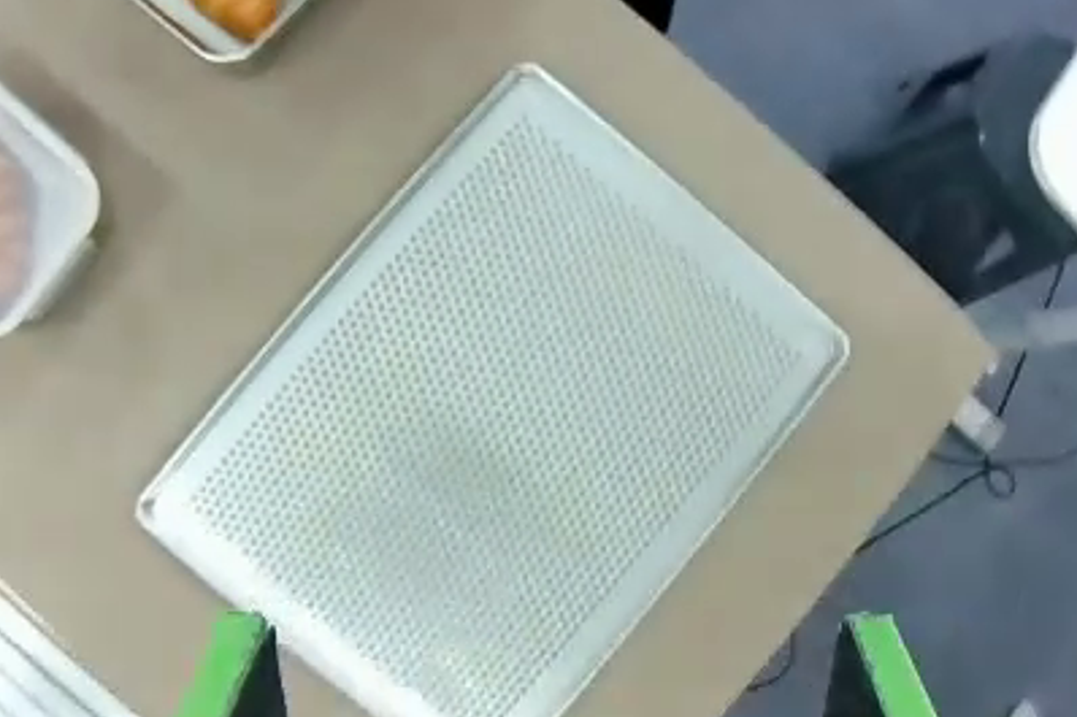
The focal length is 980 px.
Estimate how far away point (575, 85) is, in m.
0.663
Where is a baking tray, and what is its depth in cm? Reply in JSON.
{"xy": [499, 426], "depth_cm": 64.6}
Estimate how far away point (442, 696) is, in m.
0.632
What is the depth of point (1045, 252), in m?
1.278
